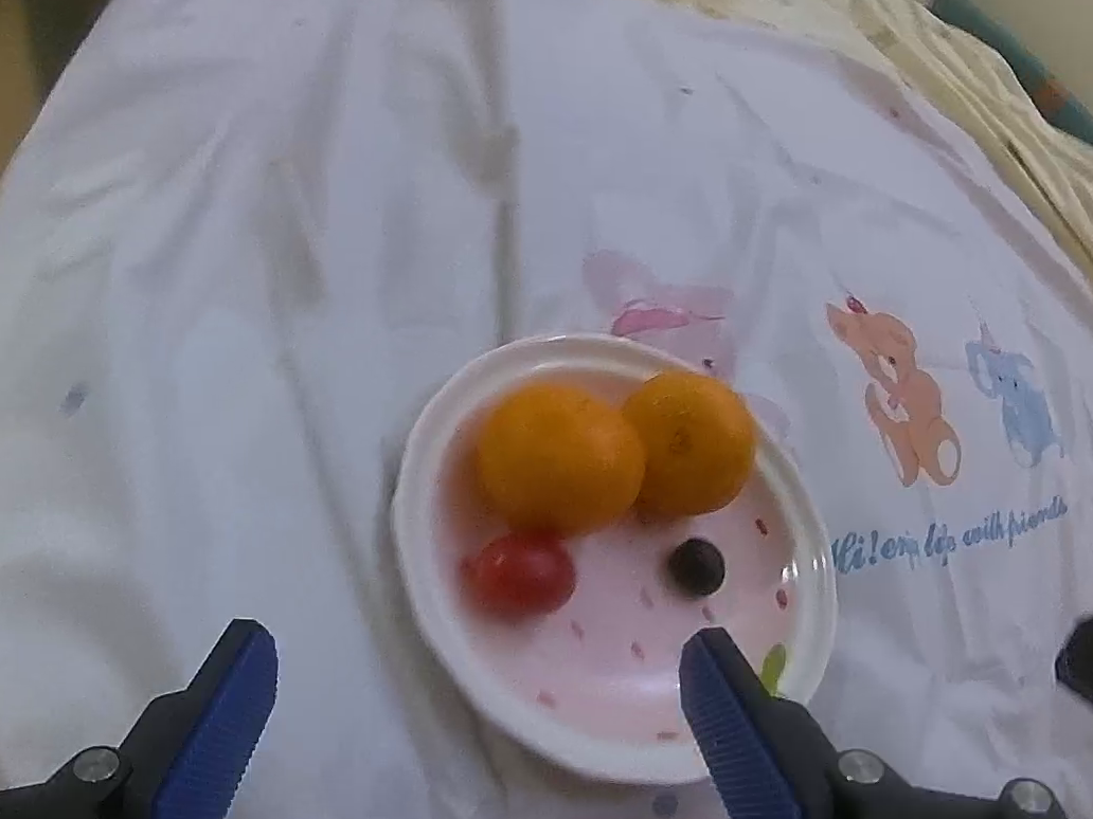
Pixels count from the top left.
Query: Considering the gripper fingers open to 2 cm, is the red cherry tomato at (x=522, y=576) narrow enough to fit between them? Write 1 for yes and 0 for no.
Result: 0
Query: Camera directions only: what left/right, up/down and forward/back move takes the plate at (x=580, y=685) to the red cherry tomato at (x=522, y=576)? Measure in cm. Use signs: + is right and up and forward.
Result: (-2.3, +4.4, -0.6)
